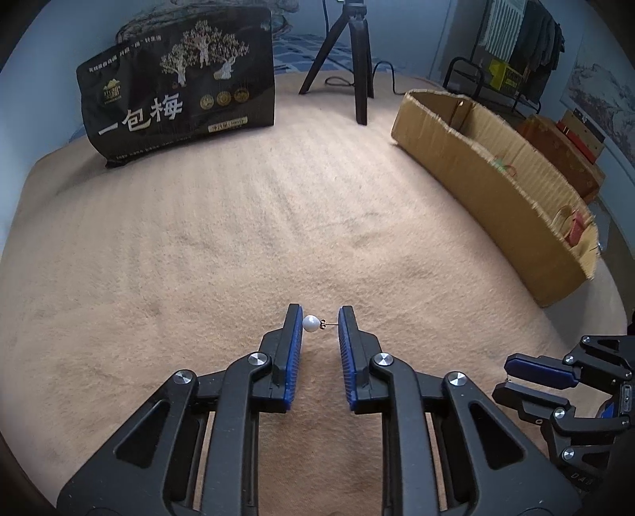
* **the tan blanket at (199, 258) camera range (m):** 0.16
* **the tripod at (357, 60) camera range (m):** 0.24
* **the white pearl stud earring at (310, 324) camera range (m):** 0.12
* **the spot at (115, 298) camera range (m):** 0.13
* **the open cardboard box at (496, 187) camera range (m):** 0.16
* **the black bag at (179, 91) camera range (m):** 0.19
